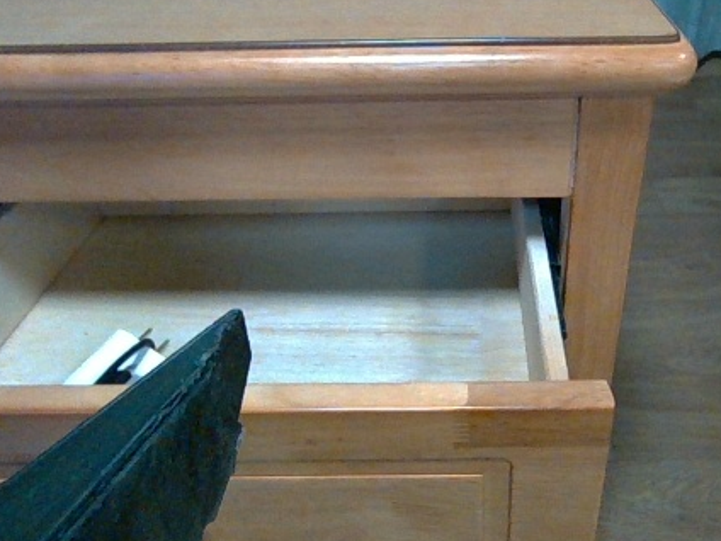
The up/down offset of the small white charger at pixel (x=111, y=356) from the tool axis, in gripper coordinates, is 21 cm down.
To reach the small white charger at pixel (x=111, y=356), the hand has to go left.
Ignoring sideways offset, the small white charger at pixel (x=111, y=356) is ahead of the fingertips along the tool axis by 20 cm.
